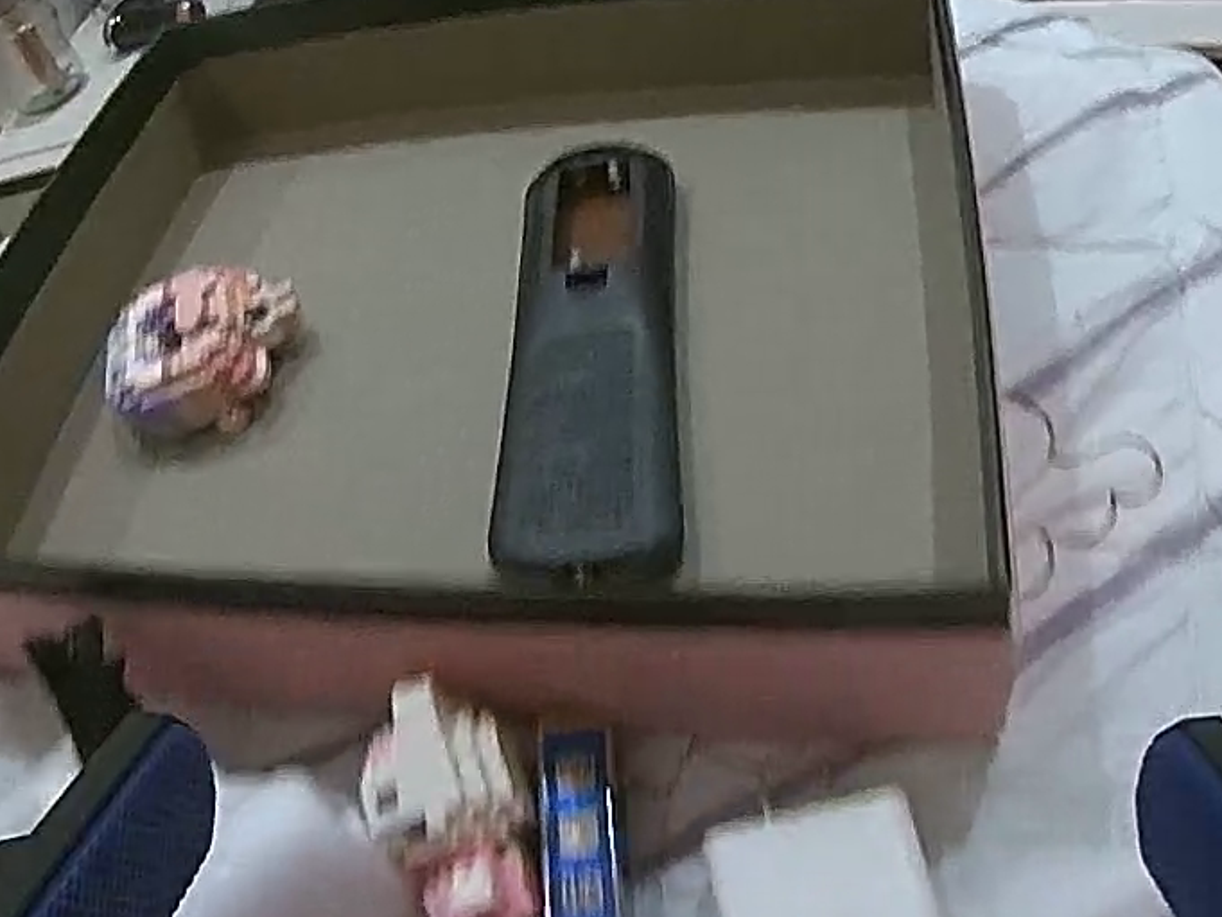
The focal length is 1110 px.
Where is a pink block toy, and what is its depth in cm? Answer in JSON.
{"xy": [200, 356], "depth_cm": 29.1}
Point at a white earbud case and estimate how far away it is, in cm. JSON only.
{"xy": [295, 908], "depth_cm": 17.7}
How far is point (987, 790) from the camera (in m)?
0.21
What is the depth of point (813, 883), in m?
0.18
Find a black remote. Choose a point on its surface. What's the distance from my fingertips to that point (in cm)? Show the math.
Where the fingertips would meet: at (677, 718), depth ≈ 12.9 cm
Black remote: at (591, 361), depth ≈ 27.7 cm
Ahead = object depth − fingertip depth = 27.7 − 12.9 = 14.8 cm
Right of the fingertips ≈ -2.1 cm
Down from the fingertips ≈ -4.9 cm
Total distance = √(ahead² + right² + down²) = √(14.8² + (-2.1)² + (-4.9)²) = 15.7 cm
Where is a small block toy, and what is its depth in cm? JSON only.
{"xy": [451, 837], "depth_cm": 18.6}
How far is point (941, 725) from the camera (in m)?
0.21
